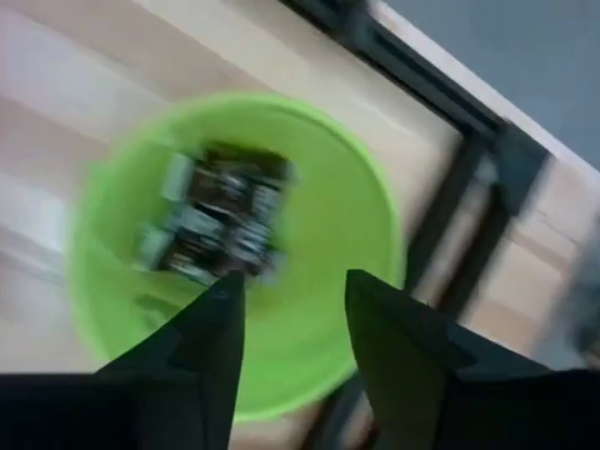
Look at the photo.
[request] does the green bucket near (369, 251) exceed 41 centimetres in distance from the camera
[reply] no
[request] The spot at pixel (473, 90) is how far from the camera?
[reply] Looks like 33.1 centimetres.
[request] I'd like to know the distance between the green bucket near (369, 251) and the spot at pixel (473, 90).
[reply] I'd say 19.4 centimetres.
